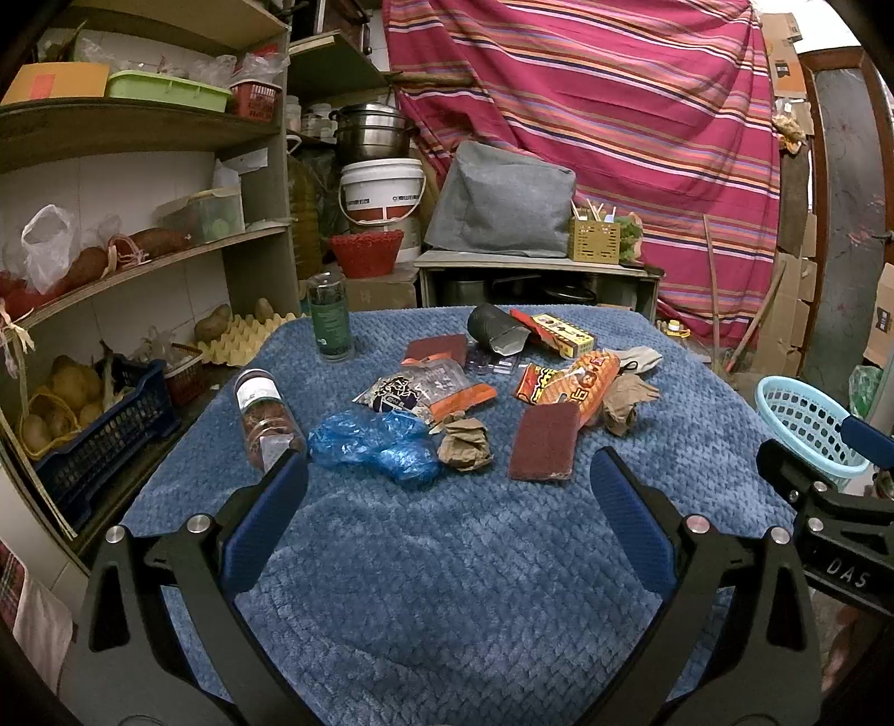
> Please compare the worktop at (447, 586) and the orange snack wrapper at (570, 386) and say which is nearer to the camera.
the worktop
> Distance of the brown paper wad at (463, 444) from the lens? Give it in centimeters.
28.0 centimeters
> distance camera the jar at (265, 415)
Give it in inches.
11.6 inches
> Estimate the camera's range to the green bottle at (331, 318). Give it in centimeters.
46.0 centimeters
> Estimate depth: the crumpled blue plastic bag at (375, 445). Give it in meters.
0.275 meters
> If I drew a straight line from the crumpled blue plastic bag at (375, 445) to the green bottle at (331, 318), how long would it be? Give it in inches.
9.7 inches
